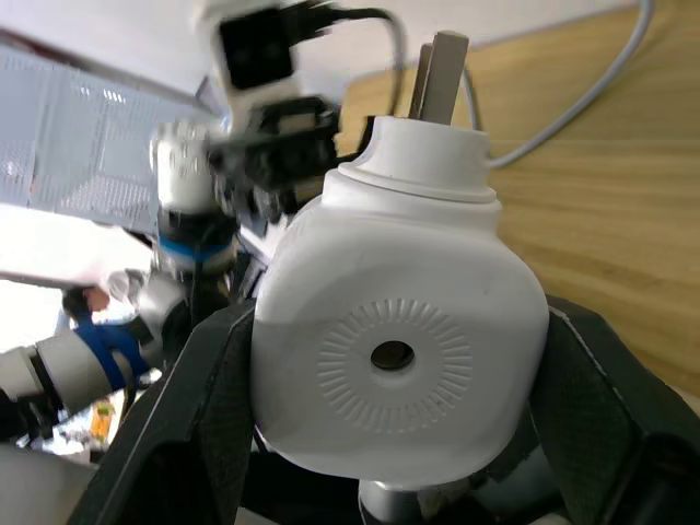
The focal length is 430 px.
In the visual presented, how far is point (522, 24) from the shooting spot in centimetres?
39.1

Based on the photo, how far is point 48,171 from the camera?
1230mm

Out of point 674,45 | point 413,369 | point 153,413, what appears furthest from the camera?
point 674,45

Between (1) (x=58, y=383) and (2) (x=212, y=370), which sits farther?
(1) (x=58, y=383)

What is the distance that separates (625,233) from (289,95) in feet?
0.784

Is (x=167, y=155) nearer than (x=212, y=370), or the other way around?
(x=212, y=370)

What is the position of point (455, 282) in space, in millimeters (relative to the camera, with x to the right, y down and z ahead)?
(19, 3, 76)

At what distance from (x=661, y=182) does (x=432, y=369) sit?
27.9cm

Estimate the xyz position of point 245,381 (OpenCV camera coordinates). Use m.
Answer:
(-0.020, 0.023, 0.083)

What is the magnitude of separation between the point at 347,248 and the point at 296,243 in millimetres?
10

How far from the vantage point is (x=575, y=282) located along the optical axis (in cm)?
31.1

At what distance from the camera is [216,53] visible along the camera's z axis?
0.210 meters

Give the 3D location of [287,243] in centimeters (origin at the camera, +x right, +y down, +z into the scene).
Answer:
(-1.2, -0.4, 8.2)

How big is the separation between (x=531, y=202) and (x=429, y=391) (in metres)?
0.317

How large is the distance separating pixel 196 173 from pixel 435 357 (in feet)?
0.914

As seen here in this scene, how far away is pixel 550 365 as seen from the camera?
0.083 meters

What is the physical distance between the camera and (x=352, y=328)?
7.9 cm

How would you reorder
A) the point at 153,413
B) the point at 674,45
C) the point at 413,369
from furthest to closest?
the point at 674,45
the point at 413,369
the point at 153,413

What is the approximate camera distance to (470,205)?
0.261 ft

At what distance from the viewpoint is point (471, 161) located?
0.079m

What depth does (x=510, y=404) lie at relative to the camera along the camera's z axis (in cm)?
8.5

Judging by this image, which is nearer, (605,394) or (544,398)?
(605,394)

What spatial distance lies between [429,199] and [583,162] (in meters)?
0.304
